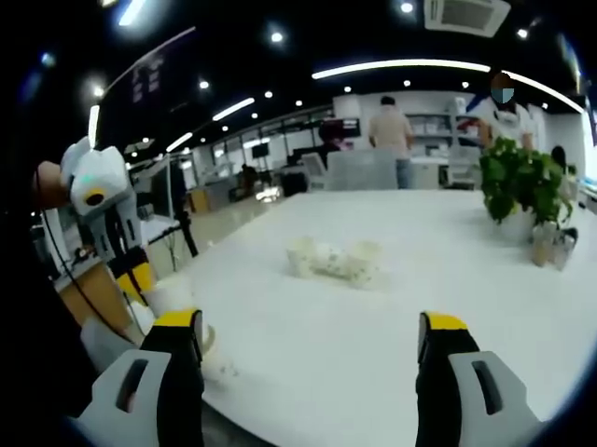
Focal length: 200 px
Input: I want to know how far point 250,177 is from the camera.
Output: about 209.1in
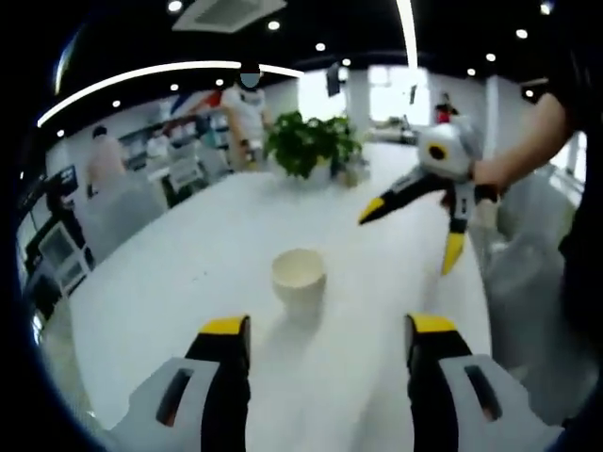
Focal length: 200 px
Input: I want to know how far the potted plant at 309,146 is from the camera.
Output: about 25.7in
